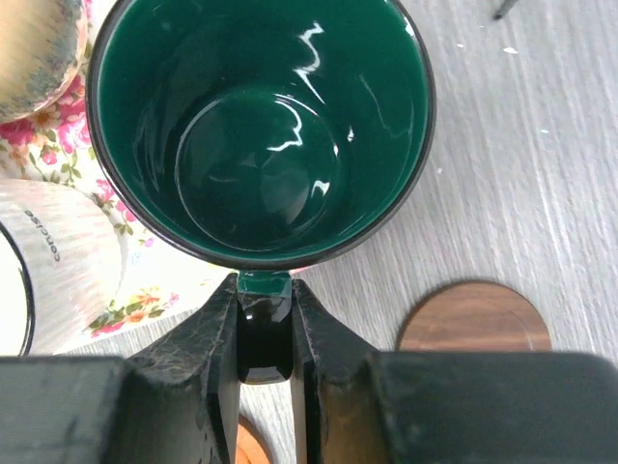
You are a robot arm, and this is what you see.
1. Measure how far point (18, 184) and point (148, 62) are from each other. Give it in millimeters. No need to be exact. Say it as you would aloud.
ninety-six millimetres
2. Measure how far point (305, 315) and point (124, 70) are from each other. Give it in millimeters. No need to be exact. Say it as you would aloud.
eighty-three millimetres
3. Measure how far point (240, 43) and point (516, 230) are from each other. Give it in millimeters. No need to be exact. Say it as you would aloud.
one hundred eighty-nine millimetres
